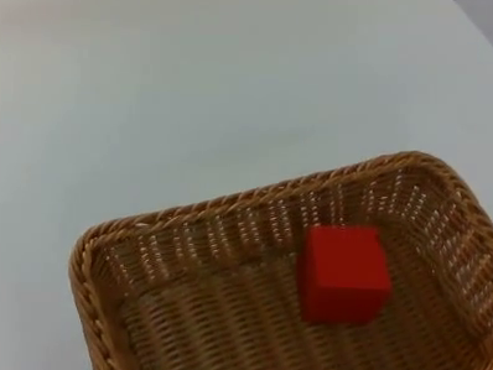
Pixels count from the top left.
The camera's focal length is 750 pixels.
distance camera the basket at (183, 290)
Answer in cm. 54cm.
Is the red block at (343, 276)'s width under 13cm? Yes.
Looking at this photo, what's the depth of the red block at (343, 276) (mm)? 493mm.
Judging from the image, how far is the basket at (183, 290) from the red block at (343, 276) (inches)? 4in.
